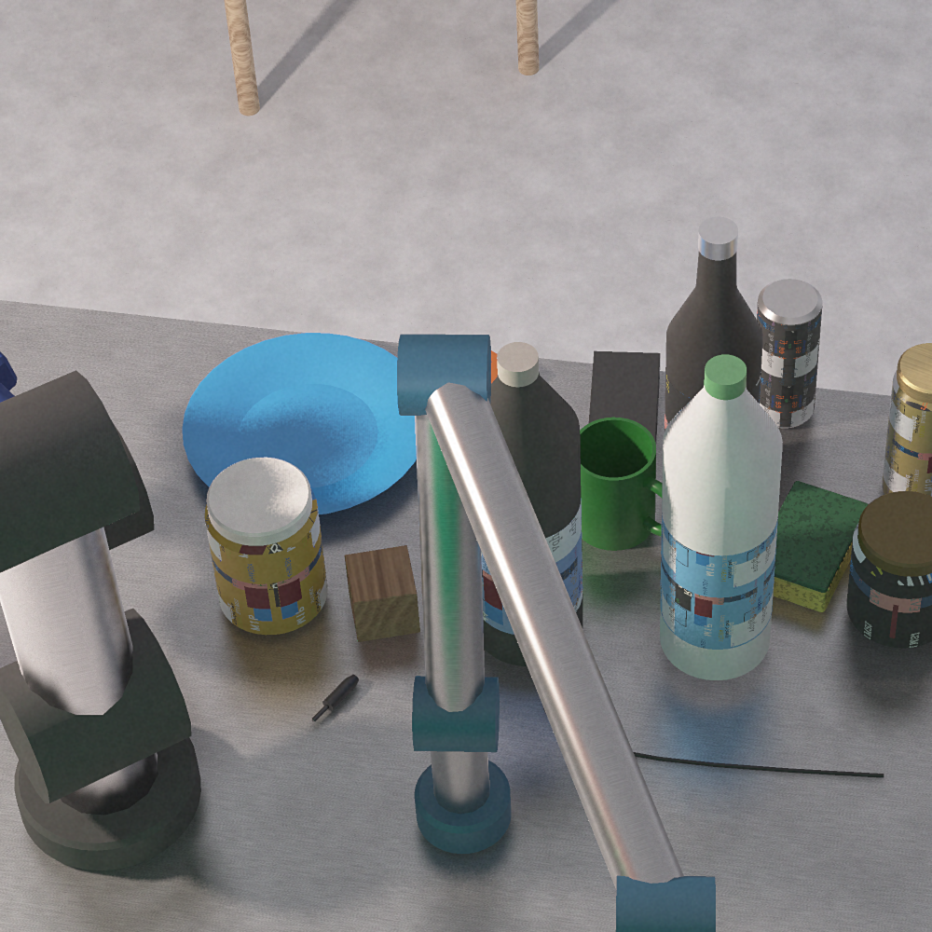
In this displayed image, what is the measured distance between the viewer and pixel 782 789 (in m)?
2.125

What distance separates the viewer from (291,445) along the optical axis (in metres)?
2.375

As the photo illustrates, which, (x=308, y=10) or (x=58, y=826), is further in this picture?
(x=308, y=10)

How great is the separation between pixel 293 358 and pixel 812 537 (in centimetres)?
49.2

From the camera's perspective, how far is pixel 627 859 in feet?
5.561

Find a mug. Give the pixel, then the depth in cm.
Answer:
(618, 484), 222.6 cm

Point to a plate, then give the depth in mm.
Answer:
[305,416], 2396 mm

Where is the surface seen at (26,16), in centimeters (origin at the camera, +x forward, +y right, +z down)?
(387.1, -61.1, -62.6)

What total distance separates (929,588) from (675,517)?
8.76 inches

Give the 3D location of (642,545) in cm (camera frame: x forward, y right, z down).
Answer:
(229.0, 14.5, 6.6)

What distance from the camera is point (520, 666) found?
2.213m

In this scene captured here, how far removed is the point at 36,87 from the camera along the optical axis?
12.370ft

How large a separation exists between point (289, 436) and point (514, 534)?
61.9 centimetres

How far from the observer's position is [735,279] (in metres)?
2.131

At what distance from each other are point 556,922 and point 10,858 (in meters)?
0.419

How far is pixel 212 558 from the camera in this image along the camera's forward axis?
2214 millimetres

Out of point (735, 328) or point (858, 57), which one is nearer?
point (735, 328)

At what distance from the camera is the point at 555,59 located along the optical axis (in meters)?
3.763

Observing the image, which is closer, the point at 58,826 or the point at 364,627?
the point at 58,826
